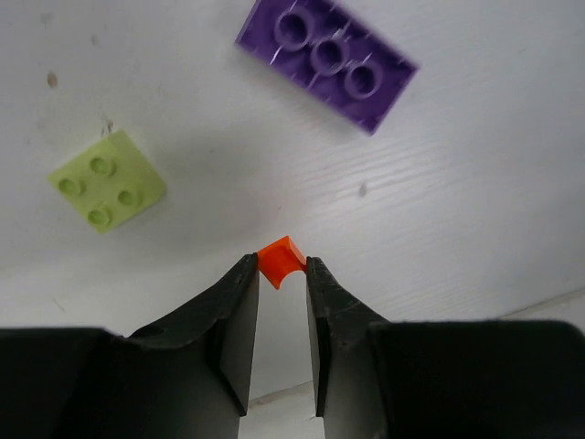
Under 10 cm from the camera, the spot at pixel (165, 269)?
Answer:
No
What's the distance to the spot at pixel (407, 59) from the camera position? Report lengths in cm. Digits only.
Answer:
13.3
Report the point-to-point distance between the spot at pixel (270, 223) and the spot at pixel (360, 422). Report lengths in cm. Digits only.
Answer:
13.7
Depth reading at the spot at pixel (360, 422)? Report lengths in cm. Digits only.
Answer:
4.9
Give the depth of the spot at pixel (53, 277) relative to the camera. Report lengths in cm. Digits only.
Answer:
18.1
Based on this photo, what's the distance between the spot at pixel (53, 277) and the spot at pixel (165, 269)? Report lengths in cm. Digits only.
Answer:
5.7
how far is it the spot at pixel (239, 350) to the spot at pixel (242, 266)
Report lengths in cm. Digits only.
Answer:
3.4
